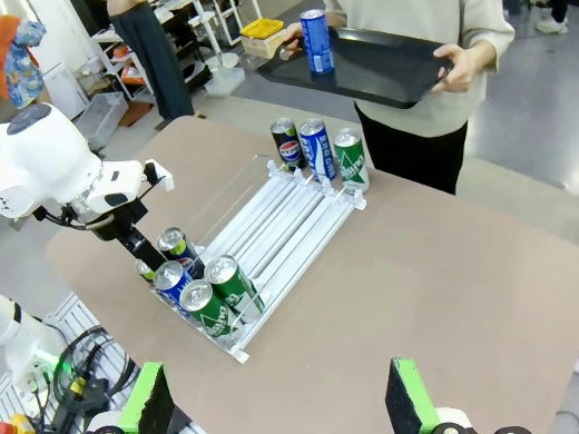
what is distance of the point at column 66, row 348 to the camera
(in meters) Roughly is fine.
That's 0.88 meters.

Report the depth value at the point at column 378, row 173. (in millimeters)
812 millimeters.

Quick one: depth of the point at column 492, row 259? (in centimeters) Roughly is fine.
The camera is 62 centimeters from the point at column 492, row 259.

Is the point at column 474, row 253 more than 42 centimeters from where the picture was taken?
Yes

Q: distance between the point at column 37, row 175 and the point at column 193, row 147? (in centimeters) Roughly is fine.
They're about 63 centimeters apart.

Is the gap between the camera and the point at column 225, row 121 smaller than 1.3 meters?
No

